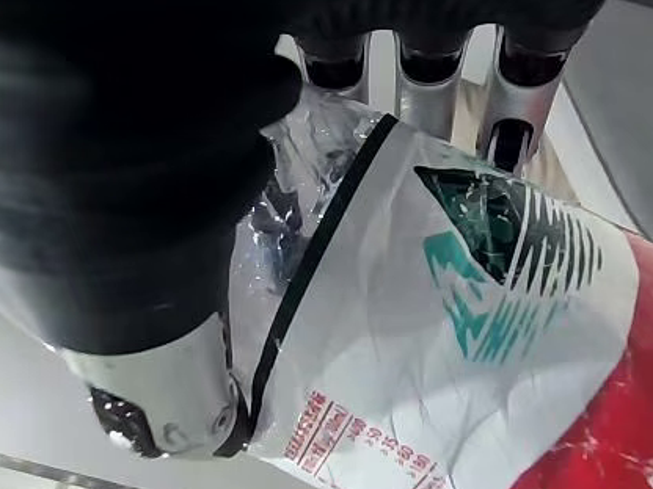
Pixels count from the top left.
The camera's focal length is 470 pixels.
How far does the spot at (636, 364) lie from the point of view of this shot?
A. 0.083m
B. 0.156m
A
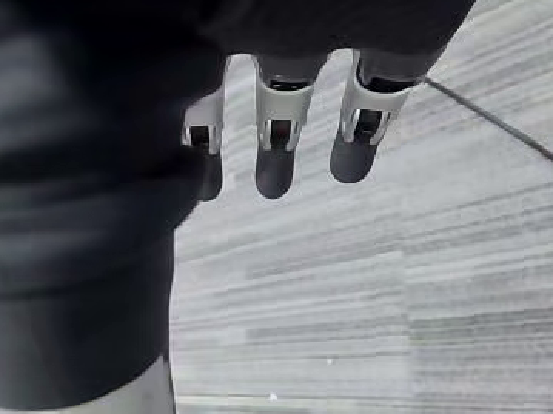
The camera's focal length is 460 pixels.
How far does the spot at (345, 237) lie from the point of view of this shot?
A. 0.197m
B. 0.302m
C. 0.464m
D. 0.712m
D
